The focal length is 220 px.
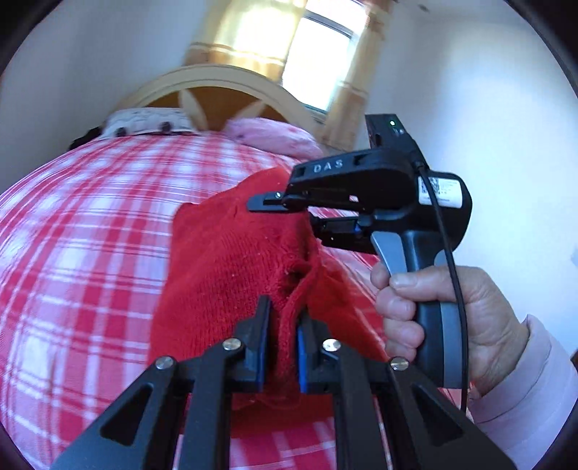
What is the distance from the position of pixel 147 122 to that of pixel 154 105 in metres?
0.515

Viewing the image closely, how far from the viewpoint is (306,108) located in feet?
5.102

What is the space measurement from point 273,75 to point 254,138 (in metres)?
0.781

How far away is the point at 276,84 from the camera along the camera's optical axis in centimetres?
139.0

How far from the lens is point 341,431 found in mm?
43

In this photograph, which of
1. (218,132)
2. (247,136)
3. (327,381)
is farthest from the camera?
(218,132)

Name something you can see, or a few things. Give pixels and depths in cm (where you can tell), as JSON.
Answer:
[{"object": "spotted pillow", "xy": [145, 121], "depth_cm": 92.5}, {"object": "small red knitted garment", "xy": [231, 268]}, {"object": "pink pillow", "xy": [267, 136], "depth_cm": 120.3}, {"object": "red-and-white checked bed cover", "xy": [80, 253]}, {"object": "wooden headboard", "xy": [217, 87], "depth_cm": 129.8}]

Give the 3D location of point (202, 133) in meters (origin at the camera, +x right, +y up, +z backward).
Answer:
(-0.539, 0.756, -1.270)

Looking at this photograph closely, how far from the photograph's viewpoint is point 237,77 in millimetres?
1287

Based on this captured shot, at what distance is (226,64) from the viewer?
1.212 metres

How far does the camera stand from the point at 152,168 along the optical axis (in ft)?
1.805

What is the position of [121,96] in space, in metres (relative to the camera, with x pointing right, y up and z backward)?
(-1.251, 1.162, -1.067)

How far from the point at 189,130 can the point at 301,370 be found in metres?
1.398

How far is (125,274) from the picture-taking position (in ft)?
0.748

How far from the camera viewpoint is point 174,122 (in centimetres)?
104.0

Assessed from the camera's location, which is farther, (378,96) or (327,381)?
(378,96)

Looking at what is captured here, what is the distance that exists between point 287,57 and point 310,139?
81.2 cm
